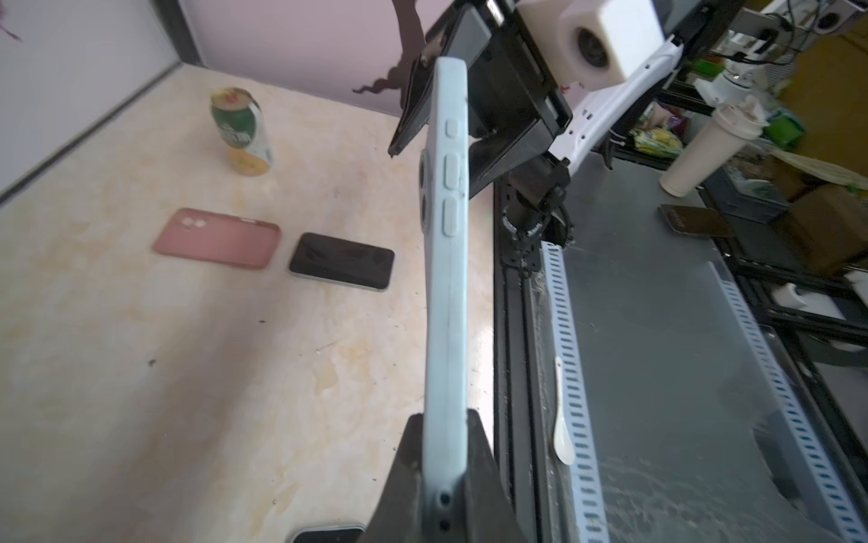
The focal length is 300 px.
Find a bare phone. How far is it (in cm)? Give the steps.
Pixel: (332, 259)
Endpoints: (295, 251), (390, 271)
Span in the image = sqrt((390 - 295)^2 + (271 - 251)^2) = 97 px
Real span: about 14.6 cm
Depth = focal length * real span / span in the image = 300 * 14.6 / 97 = 45.2 cm
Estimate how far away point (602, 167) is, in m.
0.752
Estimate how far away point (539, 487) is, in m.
0.355
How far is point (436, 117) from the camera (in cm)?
9.7
